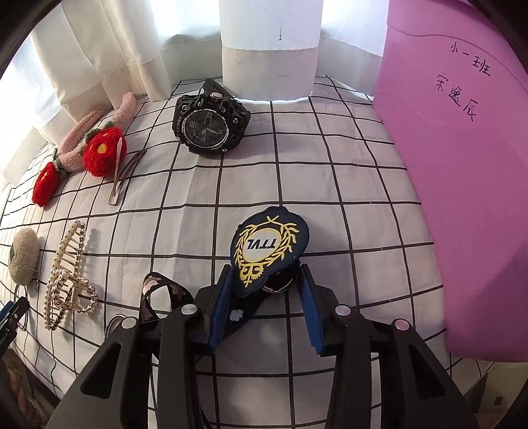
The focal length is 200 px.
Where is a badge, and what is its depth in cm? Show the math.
Pixel: (270, 240)
Edges: (235, 268), (301, 217)
Apparent size = √((301 - 235)² + (268 - 217)²) = 83 px
Physical size ≈ 4.7 cm
Distance = focal length · physical size / apparent size = 200 · 4.7 / 83 = 11.3 cm
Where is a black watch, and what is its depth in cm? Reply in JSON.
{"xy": [210, 121], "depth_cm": 14.1}
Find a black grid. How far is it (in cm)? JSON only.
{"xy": [321, 157], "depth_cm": 17.0}
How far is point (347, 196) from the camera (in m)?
0.153
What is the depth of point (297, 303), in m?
0.120
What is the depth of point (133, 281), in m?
0.124
